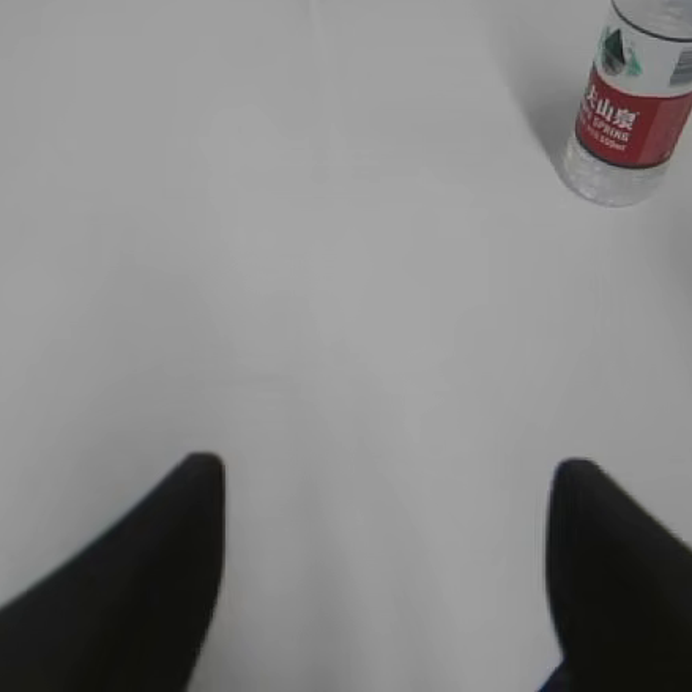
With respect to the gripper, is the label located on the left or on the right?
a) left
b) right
b) right

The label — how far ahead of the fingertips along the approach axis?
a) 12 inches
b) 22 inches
a) 12 inches

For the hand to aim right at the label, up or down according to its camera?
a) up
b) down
a) up

